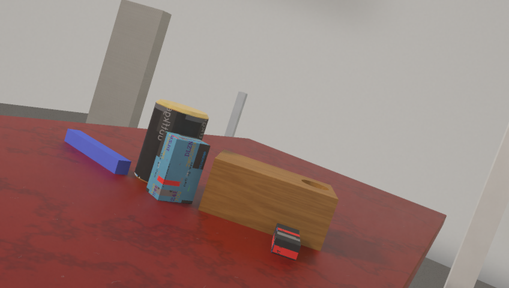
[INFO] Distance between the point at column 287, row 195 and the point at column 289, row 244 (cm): 8 centimeters
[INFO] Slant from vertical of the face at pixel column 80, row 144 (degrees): 0°
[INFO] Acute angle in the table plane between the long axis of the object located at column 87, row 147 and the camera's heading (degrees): 51°
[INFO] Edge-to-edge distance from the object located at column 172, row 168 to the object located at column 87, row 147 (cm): 6 centimeters
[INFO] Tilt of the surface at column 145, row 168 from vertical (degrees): 0°
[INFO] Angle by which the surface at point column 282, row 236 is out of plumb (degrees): 88°
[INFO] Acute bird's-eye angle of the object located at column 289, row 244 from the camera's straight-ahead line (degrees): 2°
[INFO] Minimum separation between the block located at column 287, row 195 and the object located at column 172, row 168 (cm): 1 centimeter
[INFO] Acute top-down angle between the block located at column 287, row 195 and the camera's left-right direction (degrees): 3°
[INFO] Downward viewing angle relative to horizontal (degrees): 7°
